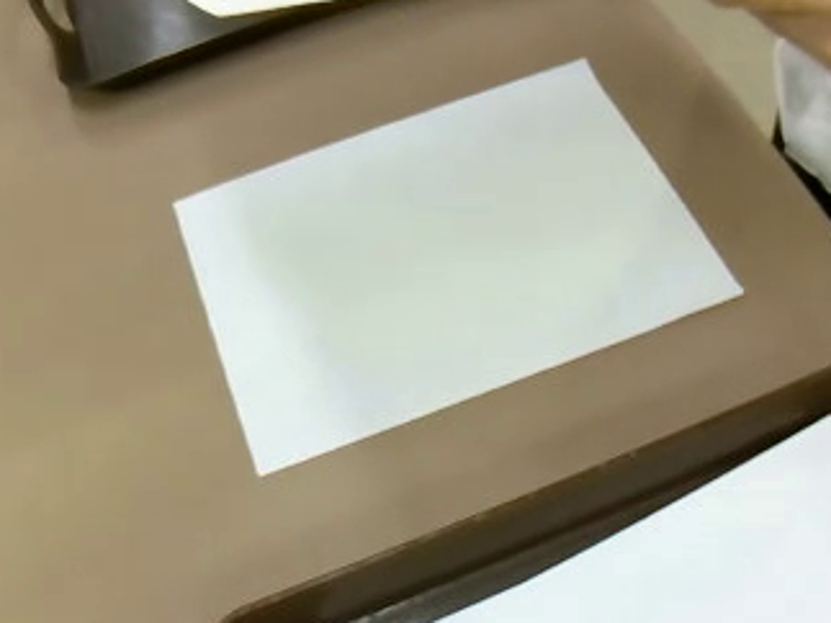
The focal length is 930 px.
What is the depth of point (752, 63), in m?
1.724
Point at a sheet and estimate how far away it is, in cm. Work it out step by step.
Pixel: (392, 274)
Opposite edges: (217, 339), (661, 175)
Size in the image = sqrt((661 - 217)**2 + (339 - 175)**2) = 473 px
Physical size ~ 29.4 cm
Distance from the camera = focal length * physical size / size in the image = 930 * 29.4 / 473 = 57.8 cm
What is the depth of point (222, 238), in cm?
57.1
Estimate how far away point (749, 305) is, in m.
0.505
